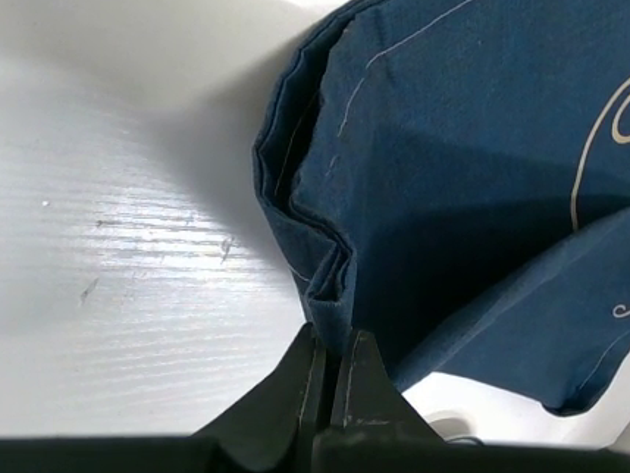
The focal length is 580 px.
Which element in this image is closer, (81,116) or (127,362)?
(81,116)

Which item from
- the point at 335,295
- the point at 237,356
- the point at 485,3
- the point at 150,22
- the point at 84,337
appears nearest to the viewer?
the point at 335,295

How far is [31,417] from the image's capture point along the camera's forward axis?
205 mm

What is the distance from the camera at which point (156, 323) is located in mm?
215

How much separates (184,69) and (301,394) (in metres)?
0.114

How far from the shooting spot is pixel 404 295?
0.931 ft

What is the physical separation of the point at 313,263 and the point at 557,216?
0.230m

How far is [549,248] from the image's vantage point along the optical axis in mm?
332

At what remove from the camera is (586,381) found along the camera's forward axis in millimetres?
484

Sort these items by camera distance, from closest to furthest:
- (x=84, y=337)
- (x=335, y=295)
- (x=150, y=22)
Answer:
(x=335, y=295), (x=150, y=22), (x=84, y=337)

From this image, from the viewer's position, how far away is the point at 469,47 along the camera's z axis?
0.232 meters

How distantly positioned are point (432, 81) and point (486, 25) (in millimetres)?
32

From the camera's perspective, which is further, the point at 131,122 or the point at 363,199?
the point at 363,199

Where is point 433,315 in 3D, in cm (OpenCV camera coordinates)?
(6.4, 4.2, 30.6)

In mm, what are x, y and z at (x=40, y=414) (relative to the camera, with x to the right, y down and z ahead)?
(-97, 63, 206)

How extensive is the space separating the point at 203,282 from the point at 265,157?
5.6 centimetres

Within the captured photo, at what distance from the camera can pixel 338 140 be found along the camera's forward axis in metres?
0.208

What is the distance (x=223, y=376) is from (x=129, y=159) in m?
0.111

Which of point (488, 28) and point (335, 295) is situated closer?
point (335, 295)

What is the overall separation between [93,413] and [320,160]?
0.128 metres

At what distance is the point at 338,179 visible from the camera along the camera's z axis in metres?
0.217

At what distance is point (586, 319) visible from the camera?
16.54 inches

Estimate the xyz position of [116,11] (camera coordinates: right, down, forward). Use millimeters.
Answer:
(-51, -58, 157)
